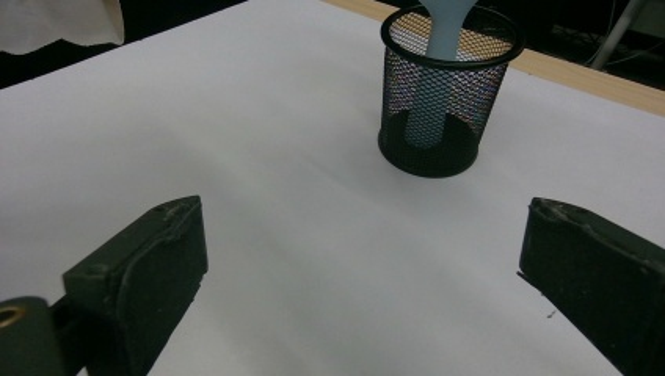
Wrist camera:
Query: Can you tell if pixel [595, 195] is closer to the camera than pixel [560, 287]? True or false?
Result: False
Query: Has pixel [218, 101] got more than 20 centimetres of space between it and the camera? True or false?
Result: True
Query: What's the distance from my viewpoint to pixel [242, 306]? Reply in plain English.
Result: The camera is 20 centimetres from pixel [242, 306].
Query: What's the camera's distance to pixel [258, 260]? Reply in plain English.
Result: Close to 22 centimetres.
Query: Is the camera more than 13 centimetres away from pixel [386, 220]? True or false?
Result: True
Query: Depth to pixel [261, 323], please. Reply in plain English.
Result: I'd say 19 centimetres.
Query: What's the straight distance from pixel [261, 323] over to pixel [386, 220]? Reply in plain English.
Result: About 11 centimetres apart.
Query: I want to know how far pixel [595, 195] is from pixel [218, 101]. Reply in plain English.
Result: approx 33 centimetres
